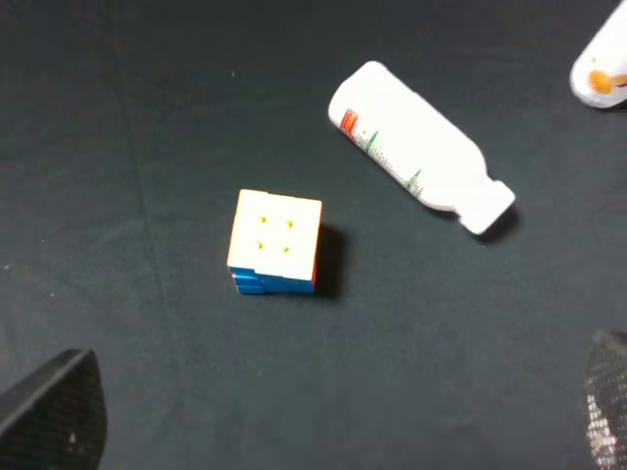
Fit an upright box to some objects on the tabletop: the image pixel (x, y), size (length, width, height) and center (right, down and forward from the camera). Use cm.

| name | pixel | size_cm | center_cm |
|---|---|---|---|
| rubik's cube | [274, 238] | [6.0, 5.6, 6.0] | [-2.6, 1.0, 41.7] |
| white bottle | [415, 144] | [14.7, 5.1, 5.1] | [7.8, -5.9, 44.9] |

